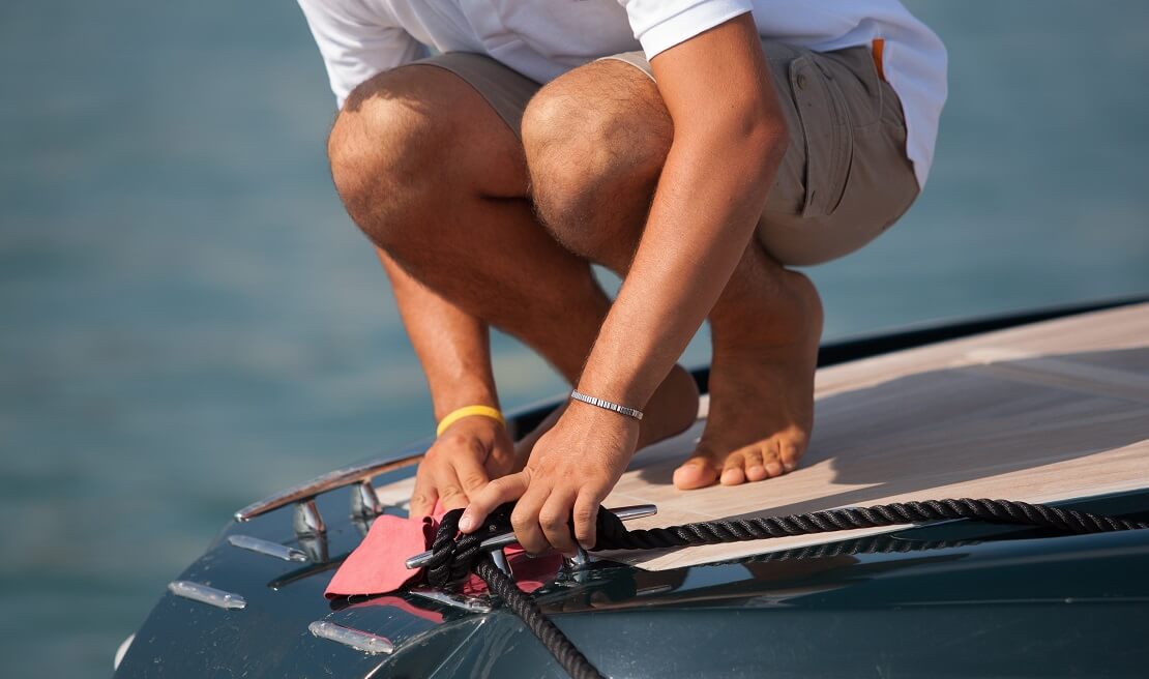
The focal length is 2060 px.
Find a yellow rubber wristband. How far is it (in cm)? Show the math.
Position in the image: (469, 414)
Endpoints: (439, 421), (501, 413)
Apparent size = sqrt((501 - 439)^2 + (421 - 413)^2) = 63 px
True size ≈ 5.9 cm
Depth = focal length * true size / apparent size = 2060 * 5.9 / 63 = 192.9 cm
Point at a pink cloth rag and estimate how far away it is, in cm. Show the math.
Position in the image: (411, 541)
Endpoints: (347, 560), (561, 562)
Apparent size = sqrt((561 - 347)^2 + (562 - 560)^2) = 214 px
True size ≈ 17.7 cm
Depth = focal length * true size / apparent size = 2060 * 17.7 / 214 = 170.4 cm
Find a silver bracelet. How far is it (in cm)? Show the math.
Position in the image: (607, 405)
Endpoints: (571, 393), (641, 416)
Apparent size = sqrt((641 - 571)^2 + (416 - 393)^2) = 74 px
True size ≈ 6.0 cm
Depth = focal length * true size / apparent size = 2060 * 6.0 / 74 = 167.0 cm
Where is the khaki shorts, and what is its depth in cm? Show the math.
Position in the image: (819, 154)
Endpoints: (423, 61), (916, 181)
Apparent size = sqrt((916 - 423)^2 + (181 - 61)^2) = 507 px
True size ≈ 49.7 cm
Depth = focal length * true size / apparent size = 2060 * 49.7 / 507 = 201.9 cm
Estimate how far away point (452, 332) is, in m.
2.04
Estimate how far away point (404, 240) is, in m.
2.00
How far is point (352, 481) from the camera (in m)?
2.02
